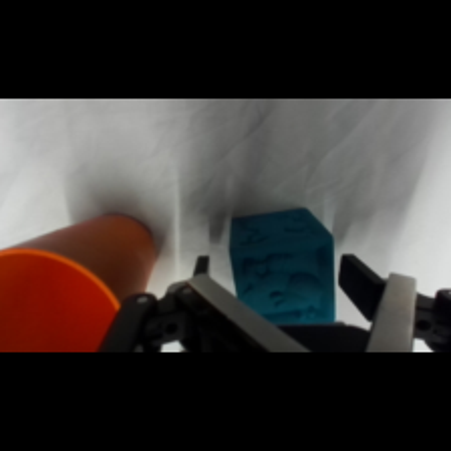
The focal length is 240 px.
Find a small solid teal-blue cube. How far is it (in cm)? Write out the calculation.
Location: (282, 268)
Edge pixels: (232, 268), (333, 265)
Span in pixels = sqrt((333 - 232)**2 + (268 - 265)**2) = 101 px
Actual span ~ 5.3 cm
Depth = focal length * actual span / span in pixels = 240 * 5.3 / 101 = 12.6 cm
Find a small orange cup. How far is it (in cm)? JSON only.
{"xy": [71, 284], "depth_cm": 17.0}
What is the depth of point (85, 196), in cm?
17.5
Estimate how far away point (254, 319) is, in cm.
8.3
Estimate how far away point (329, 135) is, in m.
0.156
